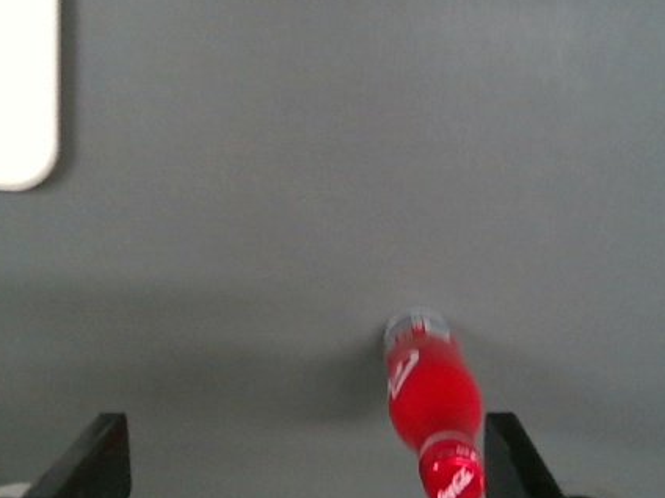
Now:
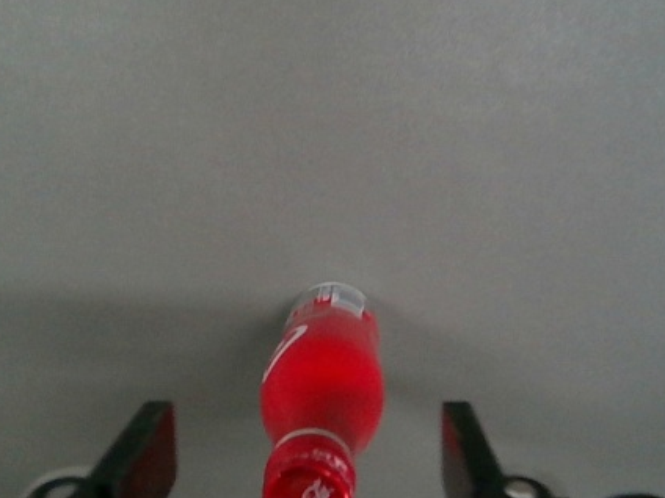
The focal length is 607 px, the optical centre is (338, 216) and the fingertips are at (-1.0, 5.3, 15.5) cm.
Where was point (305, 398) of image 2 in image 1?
[434, 410]
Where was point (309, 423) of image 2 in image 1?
[443, 429]
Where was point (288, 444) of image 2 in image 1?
[436, 444]
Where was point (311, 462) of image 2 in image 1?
[456, 457]
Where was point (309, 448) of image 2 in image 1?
[454, 447]
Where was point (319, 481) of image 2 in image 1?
[463, 469]
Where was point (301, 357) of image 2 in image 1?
[424, 379]
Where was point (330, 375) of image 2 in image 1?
[448, 392]
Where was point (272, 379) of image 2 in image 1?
[404, 395]
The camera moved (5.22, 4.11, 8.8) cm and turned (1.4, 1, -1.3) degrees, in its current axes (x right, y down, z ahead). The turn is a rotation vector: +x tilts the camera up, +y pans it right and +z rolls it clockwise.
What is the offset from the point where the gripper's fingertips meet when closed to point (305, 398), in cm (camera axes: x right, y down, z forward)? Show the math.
Match in image 1: (434, 410)
Lens distortion: small
Without the rotation = (434, 410) rotated by (-1.4, -1, 1.3) degrees = (419, 428)
Disparity in x = 419 - 305 = 114 px
Pixels from centre = 419 - 338 = 81 px
Depth = (focal length * move right - pixels from centre * move ahead) / disparity = (607 * 5.22 - 81 * 8.8) / 114 = (3168.54 - 712.8) / 114 = 2455.74 / 114 = 21.5 cm
Right of the camera = (x - centre x) * depth / focal length = (305 - 338) * 21.5 / 607 = -1.2 cm
Down from the camera = (y - centre y) * depth / focal length = (398 - 216) * 21.5 / 607 = 6.4 cm
Offset = (right, down, depth) - fingertips = (-1.2, 6.4, 21.5) - (-1.0, 5.3, 15.5) = (-0.2, 1.1, 6.0) cm
Between the fingers? no
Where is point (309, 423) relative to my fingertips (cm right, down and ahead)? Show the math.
Match in image 1: (443, 429)
Lens distortion: small
Without the rotation = (443, 429) rotated by (-1.4, -1, 1.3) degrees = (428, 447)
Disparity in x = 428 - 309 = 119 px
Pixels from centre = 428 - 338 = 90 px
Depth = (focal length * move right - pixels from centre * move ahead) / disparity = (607 * 5.22 - 90 * 8.8) / 119 = (3168.54 - 792) / 119 = 2376.54 / 119 = 20.0 cm
Right of the camera = (x - centre x) * depth / focal length = (309 - 338) * 20.0 / 607 = -1.0 cm
Down from the camera = (y - centre y) * depth / focal length = (423 - 216) * 20.0 / 607 = 6.8 cm
Offset = (right, down, depth) - fingertips = (-1.0, 6.8, 20.0) - (-1.0, 5.3, 15.5) = (0.0, 1.5, 4.5) cm
Between the fingers? no
